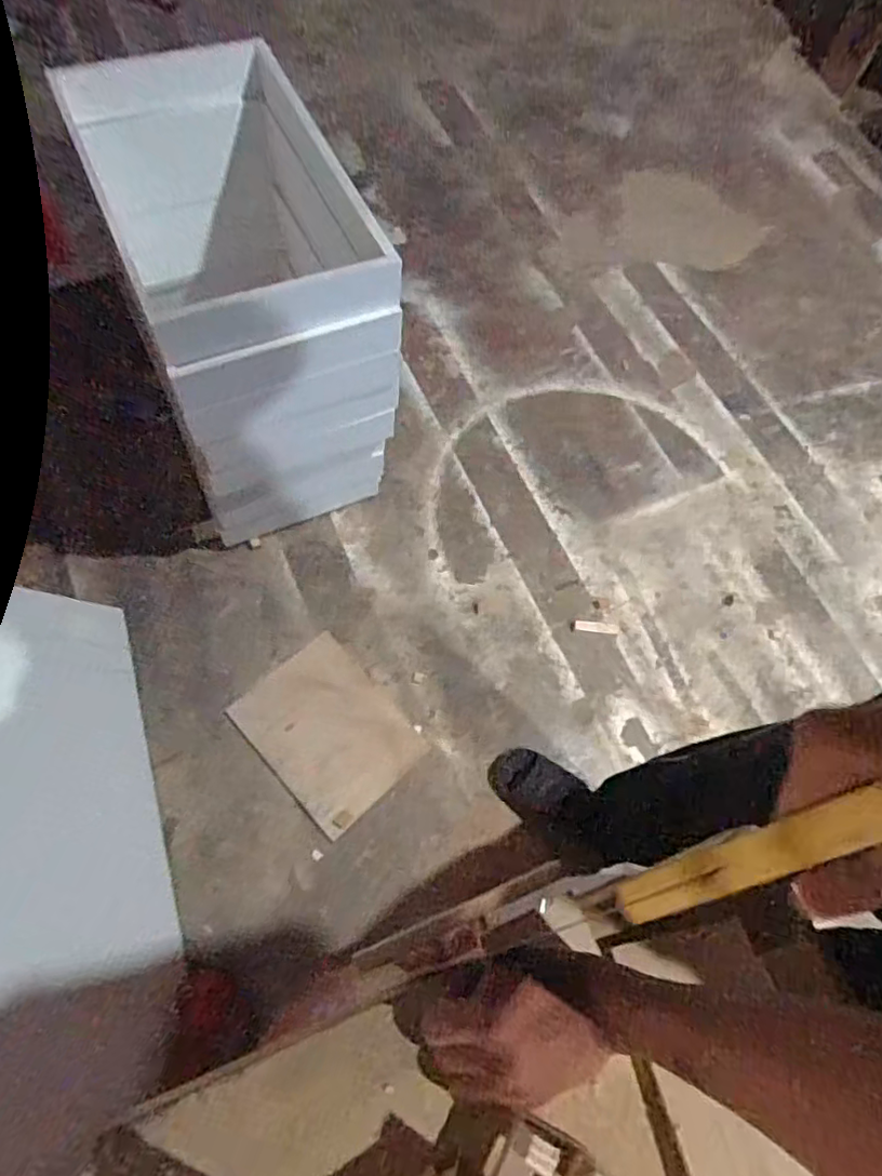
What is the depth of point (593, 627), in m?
1.416
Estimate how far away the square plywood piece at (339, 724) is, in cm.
129.8
